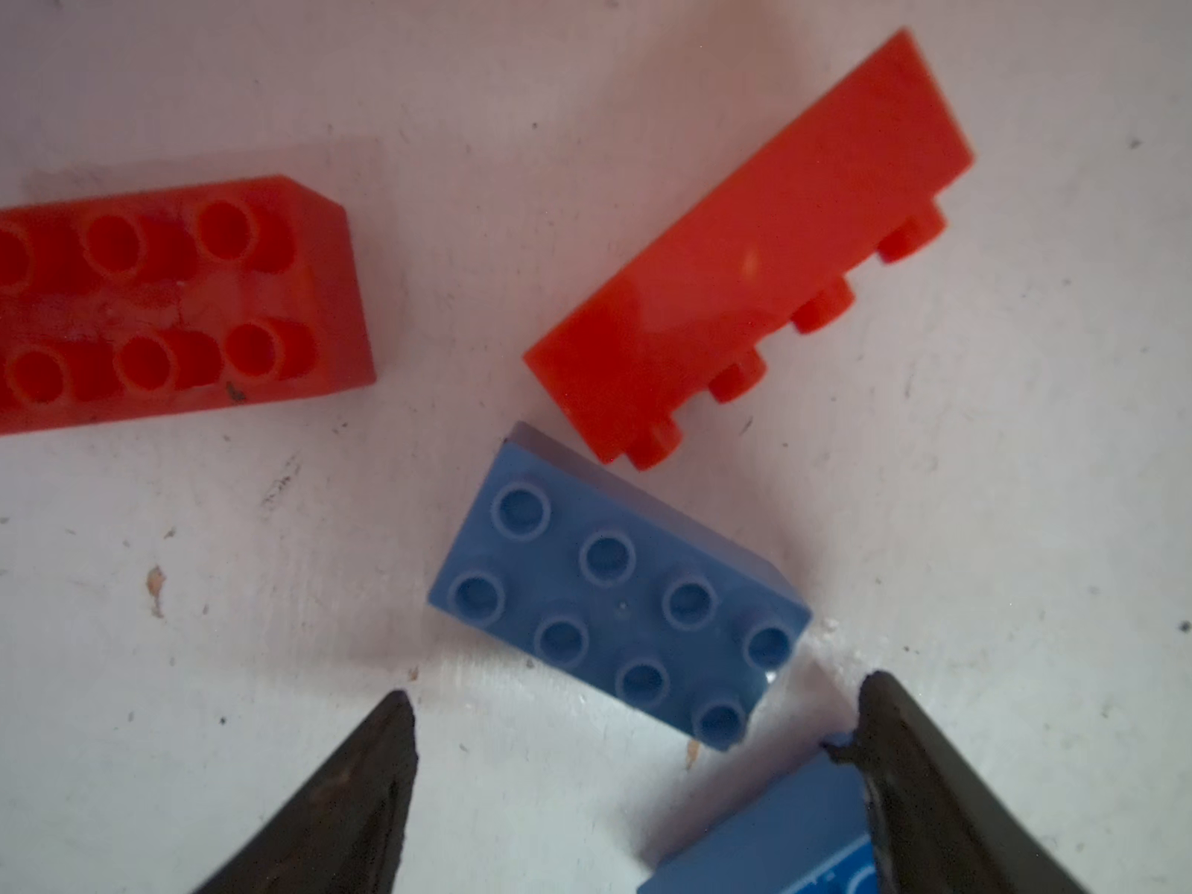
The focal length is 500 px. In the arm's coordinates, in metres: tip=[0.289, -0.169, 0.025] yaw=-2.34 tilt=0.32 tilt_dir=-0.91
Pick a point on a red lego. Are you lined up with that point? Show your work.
Red lego: at (835, 191)
Spot straight below the gripper: (584, 665)
Error right in the image ≈ 0.033 m
Error up in the image ≈ 0.086 m
Image right, in the arm's axes = (cos(yaw), sin(yaw)) = (cos(-2.34), sin(-2.34)) = (-0.696, -0.718)
Image up, in the arm's axes = (-sin(yaw), cos(yaw)) = (0.718, -0.696)
Move = error right × image right + error up × image up = 0.033 × (-0.696, -0.718) + 0.086 × (0.718, -0.696) = (0.039, -0.084) m
Goal = tip + move = (0.289, -0.169) + (0.039, -0.084) = (0.328, -0.253) m
Length of the move = √(0.039² + (-0.084)²) = 0.093 m
Lined up (within 0.02 m)? 0.093 ≥ 0.02, so no
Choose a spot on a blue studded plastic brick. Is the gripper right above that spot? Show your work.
Blue studded plastic brick: at (582, 572)
Spot straight below the gripper: (584, 665)
Error right in the image ≈ -0.002 m
Error up in the image ≈ 0.030 m
Image right, in the arm's axes = (cos(yaw), sin(yaw)) = (cos(-2.34), sin(-2.34)) = (-0.696, -0.718)
Image up, in the arm's axes = (-sin(yaw), cos(yaw)) = (0.718, -0.696)
Move = error right × image right + error up × image up = -0.002 × (-0.696, -0.718) + 0.030 × (0.718, -0.696) = (0.023, -0.019) m
Goal = tip + move = (0.289, -0.169) + (0.023, -0.019) = (0.312, -0.188) m
Length of the move = √(0.023² + (-0.019)²) = 0.030 m
Lined up (within 0.02 m)? 0.030 ≥ 0.02, so no
